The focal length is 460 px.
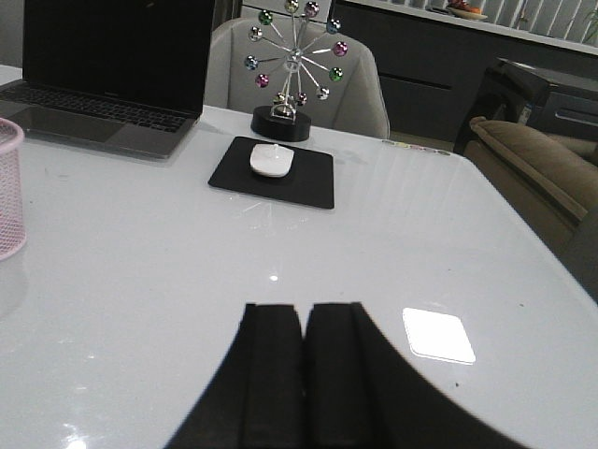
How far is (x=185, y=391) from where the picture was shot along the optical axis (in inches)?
11.96

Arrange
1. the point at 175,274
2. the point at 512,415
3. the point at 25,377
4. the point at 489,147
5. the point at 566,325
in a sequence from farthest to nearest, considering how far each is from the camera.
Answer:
the point at 489,147 → the point at 566,325 → the point at 175,274 → the point at 512,415 → the point at 25,377

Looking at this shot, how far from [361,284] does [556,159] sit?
3.559ft

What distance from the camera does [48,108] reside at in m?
0.676

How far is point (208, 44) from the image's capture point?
0.758m

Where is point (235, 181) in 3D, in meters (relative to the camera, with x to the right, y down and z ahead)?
(-0.079, -0.043, 0.599)

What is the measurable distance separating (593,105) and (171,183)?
171.3 cm

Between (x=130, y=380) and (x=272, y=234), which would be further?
(x=272, y=234)

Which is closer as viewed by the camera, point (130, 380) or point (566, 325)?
point (130, 380)

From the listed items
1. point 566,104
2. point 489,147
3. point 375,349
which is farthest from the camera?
point 566,104

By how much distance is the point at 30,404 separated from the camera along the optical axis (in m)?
0.275

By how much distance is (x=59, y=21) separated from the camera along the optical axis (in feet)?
2.452

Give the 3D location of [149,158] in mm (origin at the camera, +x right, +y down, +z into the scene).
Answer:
(-195, -73, 612)

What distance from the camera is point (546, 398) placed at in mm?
364

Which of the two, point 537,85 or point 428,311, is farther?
point 537,85

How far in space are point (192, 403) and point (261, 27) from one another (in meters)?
0.911

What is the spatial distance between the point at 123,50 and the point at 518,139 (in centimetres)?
120.1

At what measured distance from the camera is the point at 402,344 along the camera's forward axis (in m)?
0.386

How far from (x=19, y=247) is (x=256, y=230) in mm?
221

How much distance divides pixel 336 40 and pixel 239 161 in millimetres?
512

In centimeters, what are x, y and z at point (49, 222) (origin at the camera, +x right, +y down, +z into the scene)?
(-23.6, 0.8, 44.3)

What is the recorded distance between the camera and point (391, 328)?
40.1 centimetres

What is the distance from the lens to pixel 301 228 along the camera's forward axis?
20.75 inches
